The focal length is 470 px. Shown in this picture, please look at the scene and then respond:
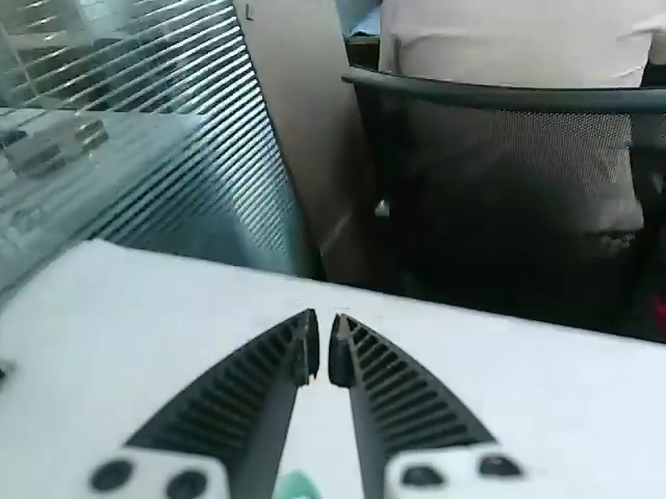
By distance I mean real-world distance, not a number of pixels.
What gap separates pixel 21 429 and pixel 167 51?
2.283ft

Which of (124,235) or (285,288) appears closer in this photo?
(285,288)

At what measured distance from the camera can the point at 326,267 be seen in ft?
4.584

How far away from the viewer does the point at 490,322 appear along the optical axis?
0.524 m

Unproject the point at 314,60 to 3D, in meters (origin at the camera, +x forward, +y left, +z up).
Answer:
(1.255, 0.076, 0.505)

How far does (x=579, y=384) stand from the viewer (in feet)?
1.498

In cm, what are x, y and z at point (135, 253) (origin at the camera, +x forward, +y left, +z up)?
(71.2, 31.4, -0.5)

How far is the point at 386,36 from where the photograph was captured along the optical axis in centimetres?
78.1

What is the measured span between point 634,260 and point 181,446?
828 mm

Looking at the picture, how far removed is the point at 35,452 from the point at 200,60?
77.5 centimetres

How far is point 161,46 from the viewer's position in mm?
884

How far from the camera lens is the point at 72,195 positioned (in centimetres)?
77.8

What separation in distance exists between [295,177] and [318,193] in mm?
124

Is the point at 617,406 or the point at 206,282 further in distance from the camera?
the point at 206,282

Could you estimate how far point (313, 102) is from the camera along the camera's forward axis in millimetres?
1271

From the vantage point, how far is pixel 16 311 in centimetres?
65.0

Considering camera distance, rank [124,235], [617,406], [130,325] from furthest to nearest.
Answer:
[124,235] > [130,325] > [617,406]
